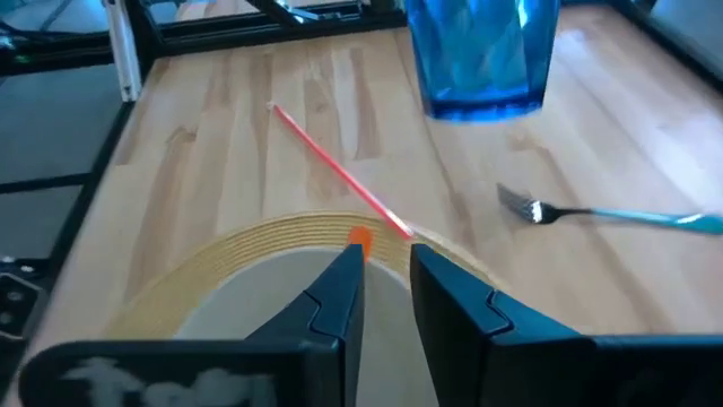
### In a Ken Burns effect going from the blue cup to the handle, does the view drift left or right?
right

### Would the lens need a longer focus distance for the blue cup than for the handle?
no

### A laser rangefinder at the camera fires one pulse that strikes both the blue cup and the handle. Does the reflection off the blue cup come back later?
no

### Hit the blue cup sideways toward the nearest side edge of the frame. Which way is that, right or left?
right

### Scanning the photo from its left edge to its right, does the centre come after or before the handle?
before

